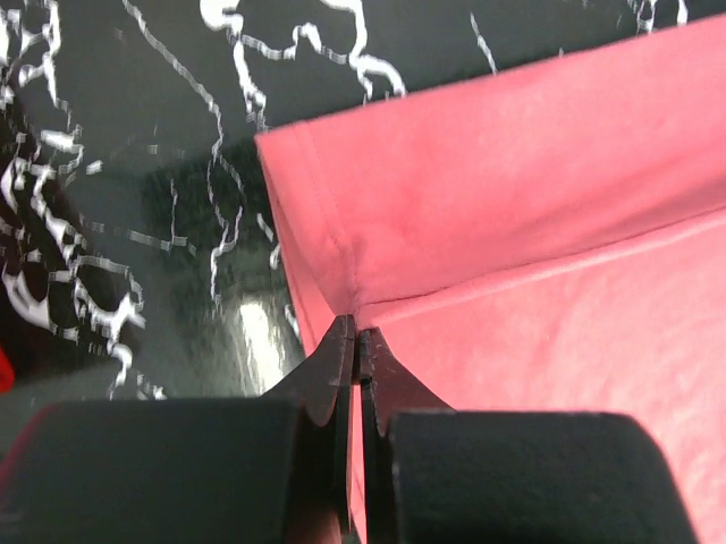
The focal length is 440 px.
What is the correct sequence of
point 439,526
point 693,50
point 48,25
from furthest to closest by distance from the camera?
point 693,50, point 48,25, point 439,526

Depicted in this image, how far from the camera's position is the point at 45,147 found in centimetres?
18.0

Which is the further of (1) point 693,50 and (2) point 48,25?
(1) point 693,50

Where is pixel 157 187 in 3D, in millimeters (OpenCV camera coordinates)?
(-88, -38, 187)

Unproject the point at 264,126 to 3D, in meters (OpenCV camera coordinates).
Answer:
(-0.042, -0.064, 0.188)

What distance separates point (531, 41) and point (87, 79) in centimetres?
18.8

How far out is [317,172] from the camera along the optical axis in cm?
19.0

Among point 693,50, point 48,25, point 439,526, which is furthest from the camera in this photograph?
point 693,50

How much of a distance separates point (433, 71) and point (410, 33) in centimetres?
1.9

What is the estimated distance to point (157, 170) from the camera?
0.611ft

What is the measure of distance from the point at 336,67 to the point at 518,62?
8.1 cm

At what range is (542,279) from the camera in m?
0.213

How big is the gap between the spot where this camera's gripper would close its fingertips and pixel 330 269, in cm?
5.3

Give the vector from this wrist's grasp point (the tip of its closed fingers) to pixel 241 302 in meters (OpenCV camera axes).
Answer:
(-0.054, -0.008, 0.049)

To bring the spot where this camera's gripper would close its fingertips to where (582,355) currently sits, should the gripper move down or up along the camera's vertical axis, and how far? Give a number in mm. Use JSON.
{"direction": "down", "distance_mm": 20}

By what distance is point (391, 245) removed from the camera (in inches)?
7.79

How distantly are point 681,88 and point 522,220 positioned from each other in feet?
0.308

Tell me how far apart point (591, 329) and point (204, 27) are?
22.4cm

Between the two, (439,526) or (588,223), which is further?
(588,223)

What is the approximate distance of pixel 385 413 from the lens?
2.90 inches

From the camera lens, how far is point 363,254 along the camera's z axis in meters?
0.197

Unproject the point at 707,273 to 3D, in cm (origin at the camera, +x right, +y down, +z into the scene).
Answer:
(17.1, -0.1, 21.8)

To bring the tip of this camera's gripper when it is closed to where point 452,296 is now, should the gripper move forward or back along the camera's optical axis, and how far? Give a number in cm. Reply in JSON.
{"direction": "forward", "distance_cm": 5.9}

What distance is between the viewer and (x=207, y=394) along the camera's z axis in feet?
0.668

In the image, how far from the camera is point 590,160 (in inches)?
7.94

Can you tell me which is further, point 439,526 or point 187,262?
point 187,262

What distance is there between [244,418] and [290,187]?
0.164 metres
